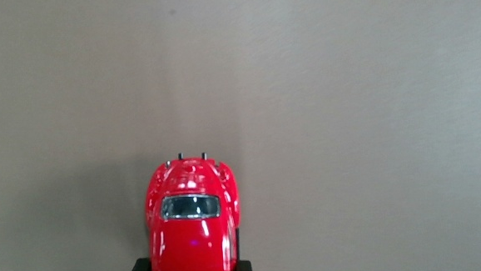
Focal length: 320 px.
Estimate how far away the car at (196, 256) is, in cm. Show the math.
Real span ≈ 3.9 cm
Edge pixels: (150, 256), (237, 256)
Span in the image = 237 − 150 = 87 px
Depth = focal length × real span / span in the image = 320 × 3.9 / 87 = 14.3 cm
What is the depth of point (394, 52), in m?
0.179
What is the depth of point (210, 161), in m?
0.150
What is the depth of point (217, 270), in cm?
13.5
